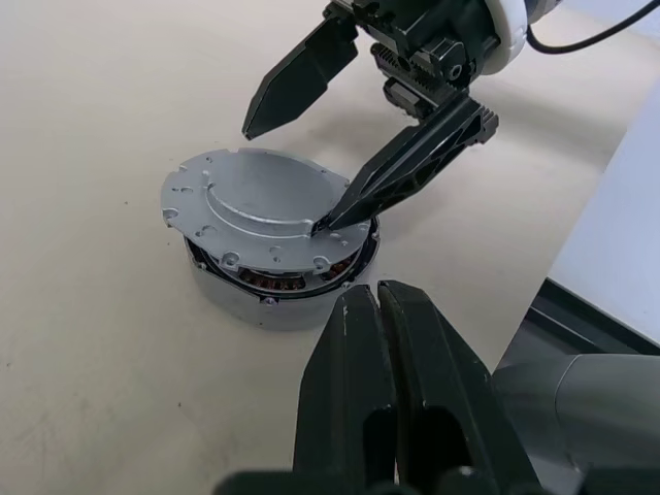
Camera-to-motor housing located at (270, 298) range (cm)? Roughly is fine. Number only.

16

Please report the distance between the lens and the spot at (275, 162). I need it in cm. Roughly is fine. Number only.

19

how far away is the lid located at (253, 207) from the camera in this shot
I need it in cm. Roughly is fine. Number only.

16

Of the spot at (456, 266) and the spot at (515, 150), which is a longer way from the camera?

spot at (515, 150)

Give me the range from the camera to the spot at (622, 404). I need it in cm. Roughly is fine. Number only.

31

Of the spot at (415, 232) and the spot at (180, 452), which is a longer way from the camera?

spot at (415, 232)

